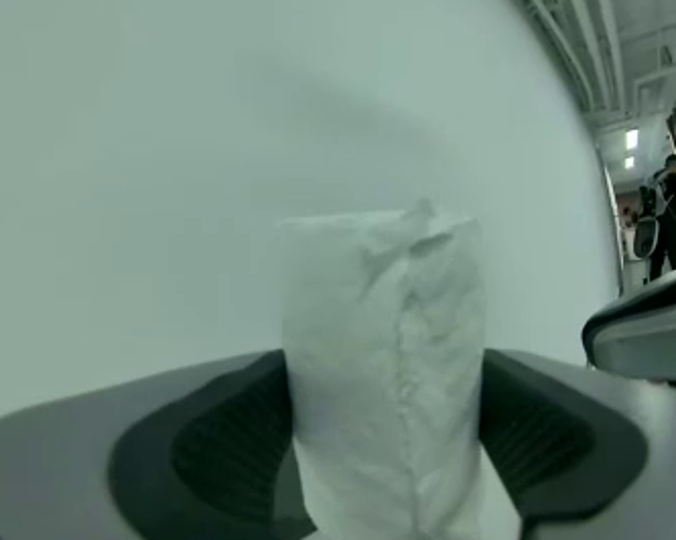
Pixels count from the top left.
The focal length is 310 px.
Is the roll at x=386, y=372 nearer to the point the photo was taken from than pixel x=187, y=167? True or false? True.
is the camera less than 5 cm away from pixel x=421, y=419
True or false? False.
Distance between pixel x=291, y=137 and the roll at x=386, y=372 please Estimated: 231 mm.
